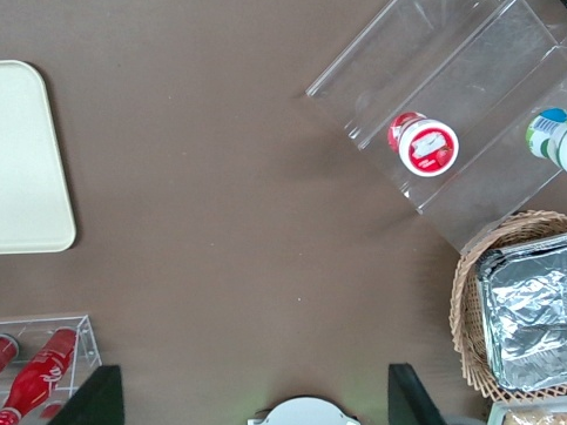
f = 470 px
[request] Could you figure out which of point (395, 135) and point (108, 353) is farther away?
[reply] point (108, 353)
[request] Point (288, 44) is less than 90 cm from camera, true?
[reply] yes
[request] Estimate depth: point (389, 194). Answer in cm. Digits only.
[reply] 63.2
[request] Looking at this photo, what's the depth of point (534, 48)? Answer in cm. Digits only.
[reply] 56.7
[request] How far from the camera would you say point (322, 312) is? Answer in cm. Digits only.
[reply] 69.7
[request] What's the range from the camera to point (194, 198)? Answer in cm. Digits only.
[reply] 63.4
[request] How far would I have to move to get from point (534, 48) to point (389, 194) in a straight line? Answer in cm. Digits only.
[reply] 24.8
